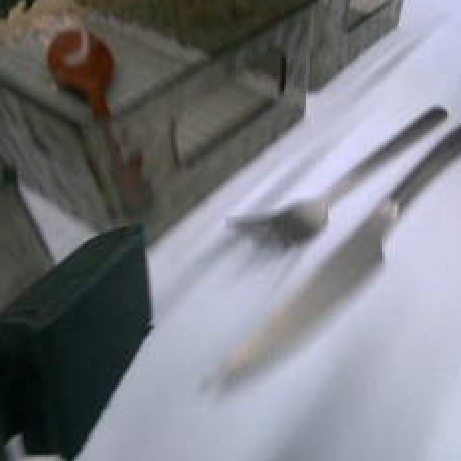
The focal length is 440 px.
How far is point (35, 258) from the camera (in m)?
0.156
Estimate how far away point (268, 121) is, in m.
0.252
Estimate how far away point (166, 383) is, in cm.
17.0
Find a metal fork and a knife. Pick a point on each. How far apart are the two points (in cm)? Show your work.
Metal fork: at (284, 228), depth ≈ 22.1 cm
Knife: at (355, 260), depth ≈ 21.1 cm
Gap across the image ≈ 3.7 cm
Depth gap = 22.1 − 21.1 = 1.0 cm
Total distance = √(gap across the image² + depth gap²) = √(3.7² + 1.0²) = 3.8 cm
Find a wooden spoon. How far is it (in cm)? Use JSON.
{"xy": [79, 59], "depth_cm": 28.7}
